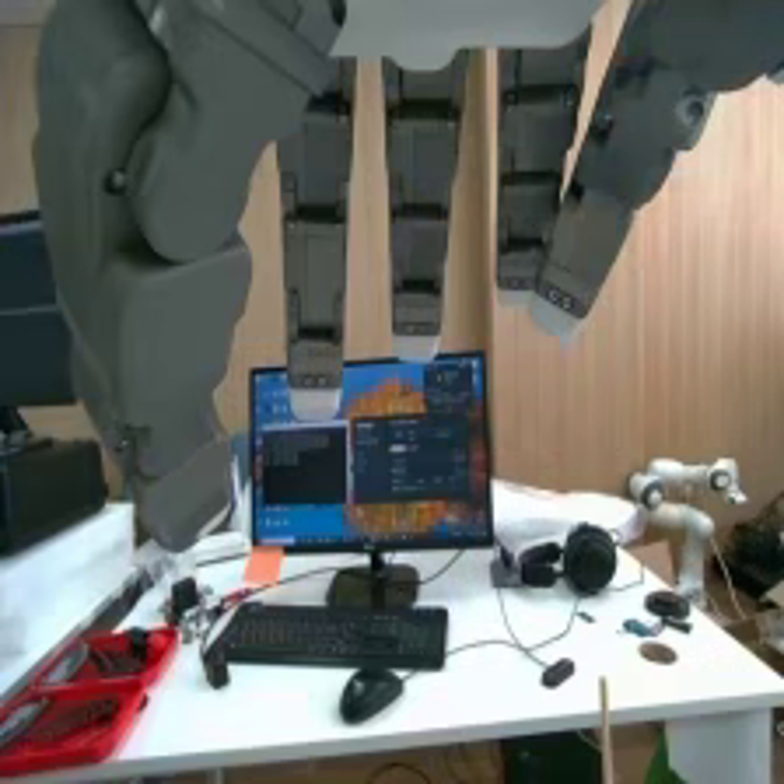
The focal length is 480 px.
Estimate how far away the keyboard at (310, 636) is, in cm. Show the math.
True size ≈ 44.2 cm
Edges: (219, 634), (446, 639)
Apparent size = √((446 − 219)² + (639 − 634)²) = 227 px
Depth = focal length × true size ÷ apparent size = 480 × 44.2 ÷ 227 = 93.5 cm
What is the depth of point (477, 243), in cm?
276.7
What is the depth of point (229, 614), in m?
1.03
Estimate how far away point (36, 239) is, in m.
1.05
